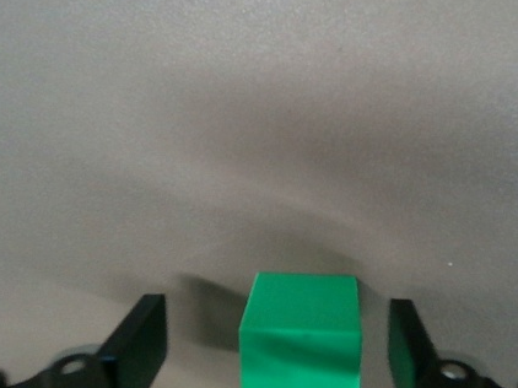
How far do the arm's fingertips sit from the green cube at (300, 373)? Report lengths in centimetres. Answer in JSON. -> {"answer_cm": 3.5}
